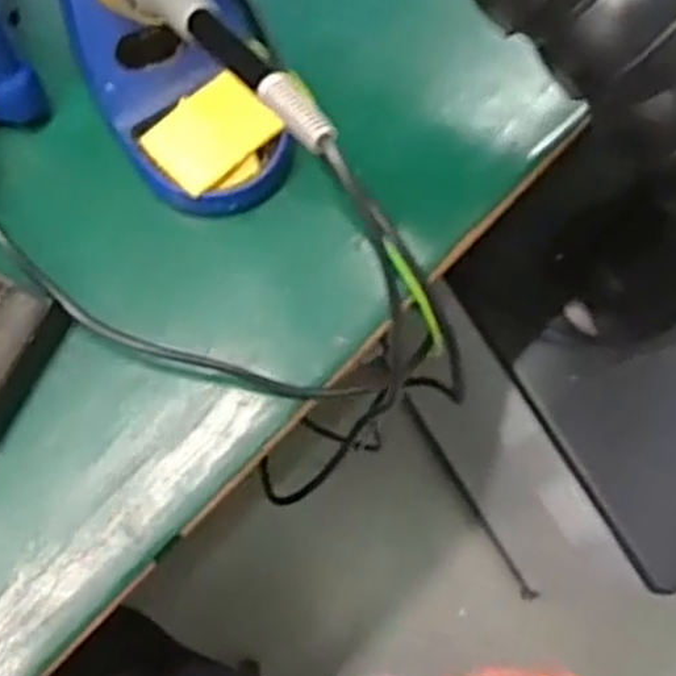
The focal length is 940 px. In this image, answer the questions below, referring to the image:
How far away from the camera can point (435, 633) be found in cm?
117.1

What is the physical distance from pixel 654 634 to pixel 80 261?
2.992 ft

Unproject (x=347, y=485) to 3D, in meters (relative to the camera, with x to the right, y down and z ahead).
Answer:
(0.011, 0.179, 1.138)

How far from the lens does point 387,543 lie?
116.5 centimetres

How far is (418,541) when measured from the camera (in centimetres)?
116.7

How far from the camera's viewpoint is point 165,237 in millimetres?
488

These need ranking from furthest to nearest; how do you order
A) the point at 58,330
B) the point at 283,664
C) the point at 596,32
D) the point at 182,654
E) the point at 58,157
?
the point at 283,664, the point at 182,654, the point at 58,157, the point at 58,330, the point at 596,32

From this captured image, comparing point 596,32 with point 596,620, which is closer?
point 596,32

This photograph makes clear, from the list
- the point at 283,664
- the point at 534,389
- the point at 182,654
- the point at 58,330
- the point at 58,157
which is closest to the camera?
the point at 58,330

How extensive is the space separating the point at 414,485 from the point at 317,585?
171 millimetres

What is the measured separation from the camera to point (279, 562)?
1.14m

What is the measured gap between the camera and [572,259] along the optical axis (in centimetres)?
77.1

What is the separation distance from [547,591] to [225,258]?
32.09 inches

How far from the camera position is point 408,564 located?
3.838 feet

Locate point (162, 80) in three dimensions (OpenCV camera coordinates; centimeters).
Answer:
(-8.4, -12.2, 44.4)

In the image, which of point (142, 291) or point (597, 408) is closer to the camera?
point (142, 291)

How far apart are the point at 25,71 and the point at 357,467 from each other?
777mm

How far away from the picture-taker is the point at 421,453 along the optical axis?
114.9 cm

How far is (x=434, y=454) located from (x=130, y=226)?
2.397 ft

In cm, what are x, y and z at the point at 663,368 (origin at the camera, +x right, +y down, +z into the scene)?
(25.3, 2.5, 75.8)

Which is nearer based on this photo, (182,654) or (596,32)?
(596,32)

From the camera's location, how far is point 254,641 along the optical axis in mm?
1127

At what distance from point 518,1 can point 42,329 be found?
9.52 inches
